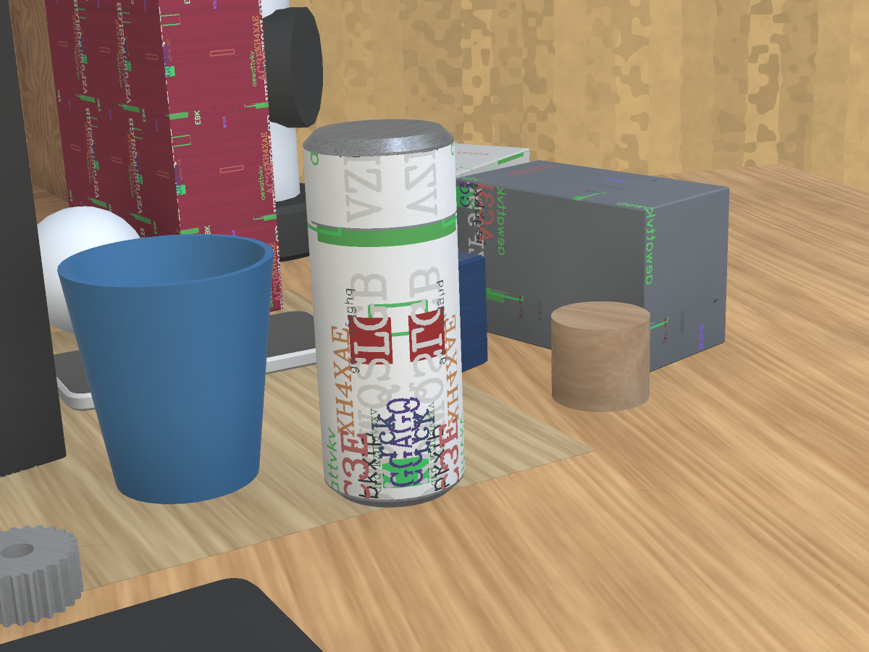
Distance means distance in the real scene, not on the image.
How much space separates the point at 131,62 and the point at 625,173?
0.262m

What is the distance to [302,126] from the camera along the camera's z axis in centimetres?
83.3

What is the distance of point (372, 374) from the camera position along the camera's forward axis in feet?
1.517

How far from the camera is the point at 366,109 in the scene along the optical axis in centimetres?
361.5

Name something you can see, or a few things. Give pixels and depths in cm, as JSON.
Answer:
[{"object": "can", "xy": [386, 308], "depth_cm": 45.5}, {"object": "cylinder", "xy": [600, 356], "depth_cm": 55.8}]

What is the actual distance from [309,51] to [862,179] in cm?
279.2

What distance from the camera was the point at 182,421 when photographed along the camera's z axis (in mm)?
477

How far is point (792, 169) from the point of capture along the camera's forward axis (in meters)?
1.061

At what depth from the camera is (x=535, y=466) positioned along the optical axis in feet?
1.680

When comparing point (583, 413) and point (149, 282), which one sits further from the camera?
point (583, 413)

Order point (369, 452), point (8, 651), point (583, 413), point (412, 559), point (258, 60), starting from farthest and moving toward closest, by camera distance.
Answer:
point (258, 60), point (583, 413), point (369, 452), point (412, 559), point (8, 651)

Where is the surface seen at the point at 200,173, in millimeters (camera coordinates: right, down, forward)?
(-120, -79, 684)

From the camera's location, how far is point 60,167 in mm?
1685

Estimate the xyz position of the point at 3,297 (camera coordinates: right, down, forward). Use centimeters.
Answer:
(-16.4, -1.1, 50.6)

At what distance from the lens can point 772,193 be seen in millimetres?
977

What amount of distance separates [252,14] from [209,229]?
0.113 m

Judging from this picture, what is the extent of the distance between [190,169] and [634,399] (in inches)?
10.36

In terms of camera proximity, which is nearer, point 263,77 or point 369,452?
point 369,452
